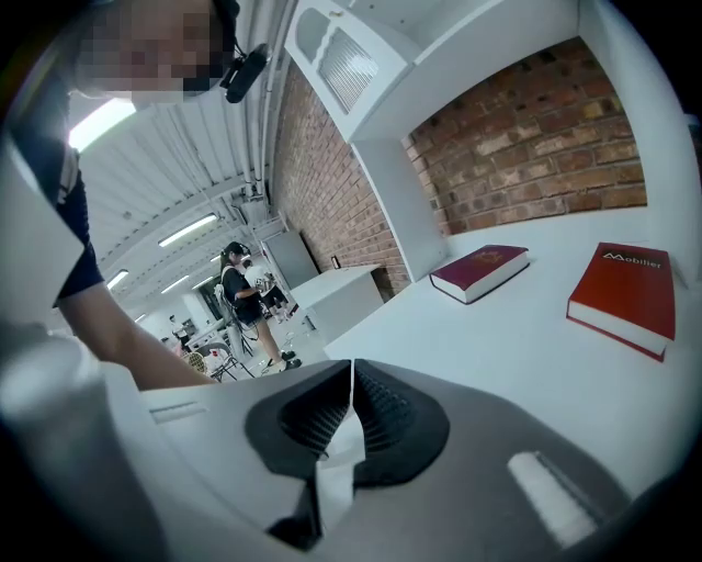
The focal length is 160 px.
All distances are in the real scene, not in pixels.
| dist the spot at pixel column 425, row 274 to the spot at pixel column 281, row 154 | 2.069 m |
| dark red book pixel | column 480, row 272 |
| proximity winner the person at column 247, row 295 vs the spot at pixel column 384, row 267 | the spot at pixel column 384, row 267 |
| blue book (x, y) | can't see any blue book |
